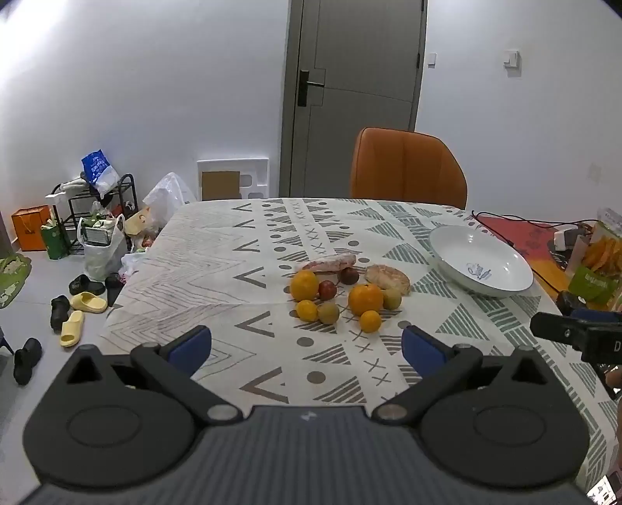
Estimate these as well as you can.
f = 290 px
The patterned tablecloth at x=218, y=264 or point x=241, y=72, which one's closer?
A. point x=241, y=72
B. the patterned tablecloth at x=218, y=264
B
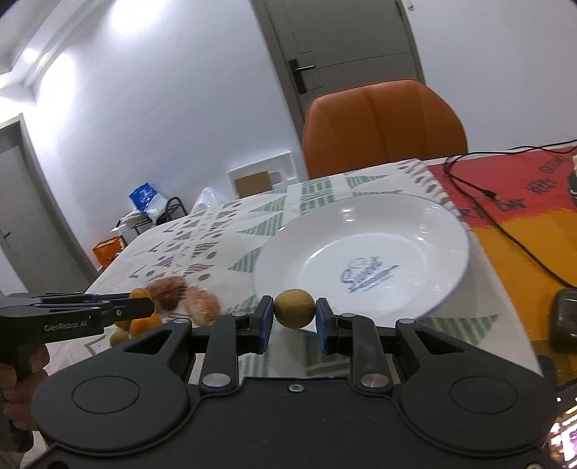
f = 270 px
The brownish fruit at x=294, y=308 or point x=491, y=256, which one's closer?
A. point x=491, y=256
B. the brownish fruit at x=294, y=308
B
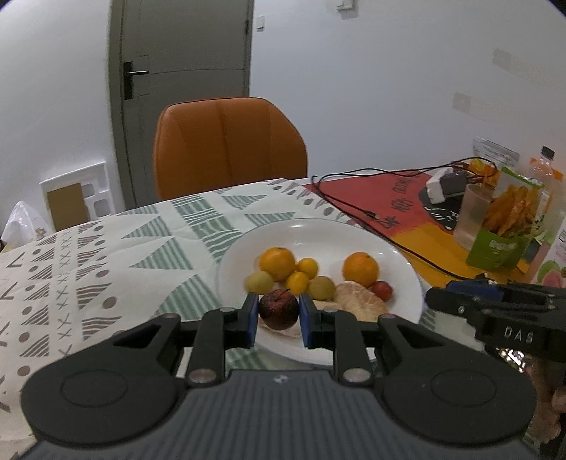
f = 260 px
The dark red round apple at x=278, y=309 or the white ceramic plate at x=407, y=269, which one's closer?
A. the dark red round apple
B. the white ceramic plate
A
